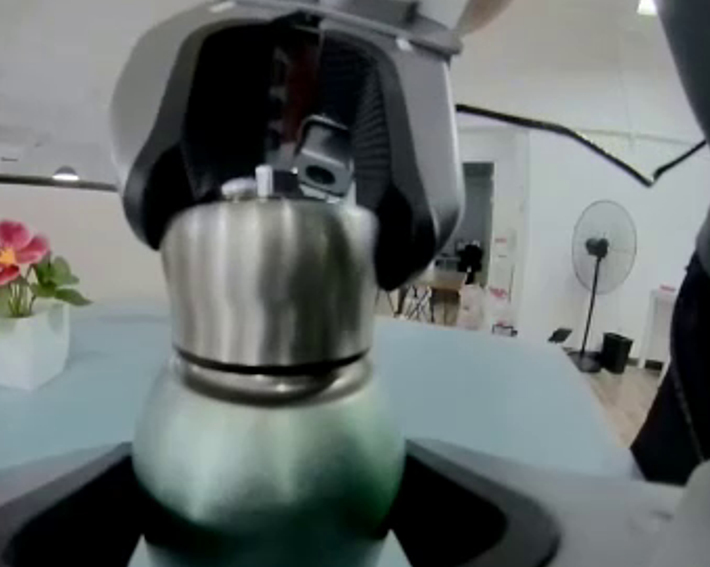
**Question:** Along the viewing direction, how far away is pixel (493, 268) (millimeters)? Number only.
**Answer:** 3549

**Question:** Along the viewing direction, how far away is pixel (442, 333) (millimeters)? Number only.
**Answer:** 569

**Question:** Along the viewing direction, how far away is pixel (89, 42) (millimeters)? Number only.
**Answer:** 2167

